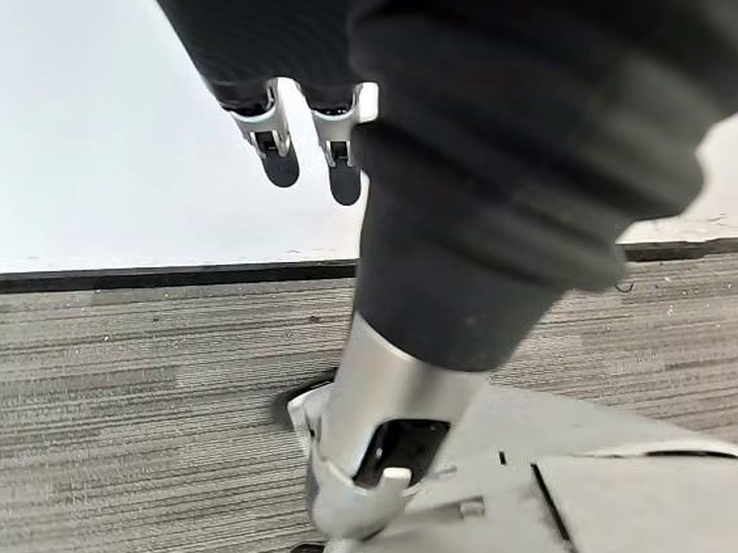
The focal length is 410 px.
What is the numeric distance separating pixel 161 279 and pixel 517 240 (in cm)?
60.9

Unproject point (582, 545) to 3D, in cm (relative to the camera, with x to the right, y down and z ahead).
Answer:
(6.0, 7.5, 11.0)

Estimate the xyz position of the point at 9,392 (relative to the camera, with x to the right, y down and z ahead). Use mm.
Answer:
(-466, 151, 528)

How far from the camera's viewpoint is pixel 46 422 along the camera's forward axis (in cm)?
52.4

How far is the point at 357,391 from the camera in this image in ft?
0.250

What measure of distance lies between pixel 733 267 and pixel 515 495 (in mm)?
895

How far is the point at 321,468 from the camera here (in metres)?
0.089

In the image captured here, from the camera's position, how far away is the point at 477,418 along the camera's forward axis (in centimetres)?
18.4

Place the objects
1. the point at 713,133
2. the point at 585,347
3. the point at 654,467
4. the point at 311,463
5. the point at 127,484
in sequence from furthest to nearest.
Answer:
the point at 585,347, the point at 127,484, the point at 713,133, the point at 654,467, the point at 311,463

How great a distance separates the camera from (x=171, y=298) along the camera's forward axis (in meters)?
0.599

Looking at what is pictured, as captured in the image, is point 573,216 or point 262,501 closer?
point 573,216

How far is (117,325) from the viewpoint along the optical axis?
0.576 meters

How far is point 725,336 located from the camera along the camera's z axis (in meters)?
0.709

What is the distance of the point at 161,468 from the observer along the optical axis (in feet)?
1.722

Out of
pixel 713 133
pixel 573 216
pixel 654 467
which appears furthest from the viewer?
pixel 713 133

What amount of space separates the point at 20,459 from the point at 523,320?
26.62 inches

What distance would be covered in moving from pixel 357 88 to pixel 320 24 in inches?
1.50

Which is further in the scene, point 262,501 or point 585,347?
point 585,347

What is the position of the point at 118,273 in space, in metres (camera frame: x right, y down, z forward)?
(-0.319, -0.003, 0.527)

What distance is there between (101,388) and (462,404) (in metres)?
0.618

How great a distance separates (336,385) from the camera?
85mm

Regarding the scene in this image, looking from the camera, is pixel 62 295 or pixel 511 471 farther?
pixel 62 295

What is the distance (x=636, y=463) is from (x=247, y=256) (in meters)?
0.440
